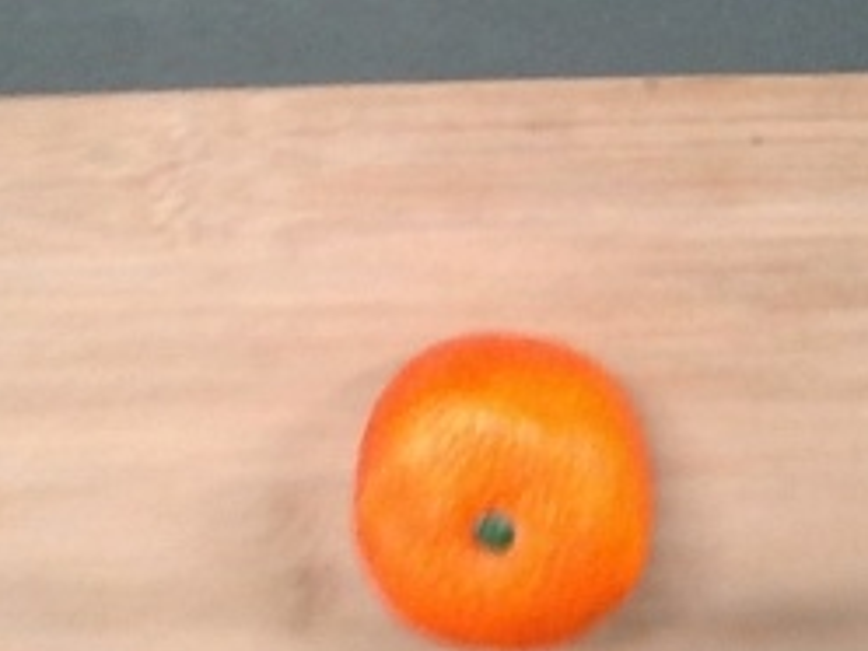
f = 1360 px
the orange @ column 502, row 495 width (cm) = 6
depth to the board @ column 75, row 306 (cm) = 32
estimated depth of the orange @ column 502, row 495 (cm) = 27
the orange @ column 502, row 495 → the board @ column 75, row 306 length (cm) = 12
